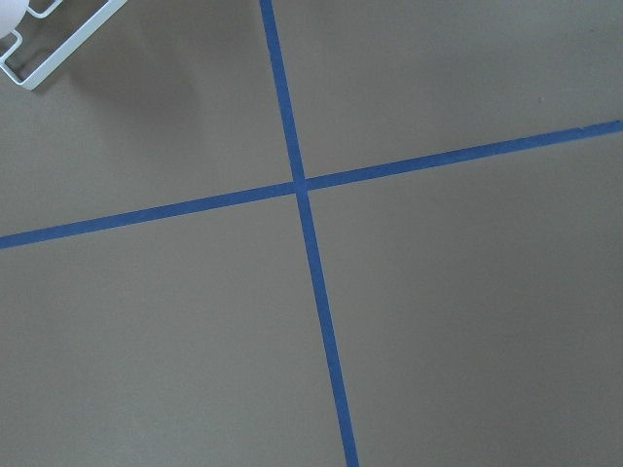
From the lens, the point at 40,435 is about 38 centimetres away.
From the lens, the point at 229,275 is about 37 centimetres away.
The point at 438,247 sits 37 centimetres from the camera.
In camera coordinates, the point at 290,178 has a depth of 37 centimetres.
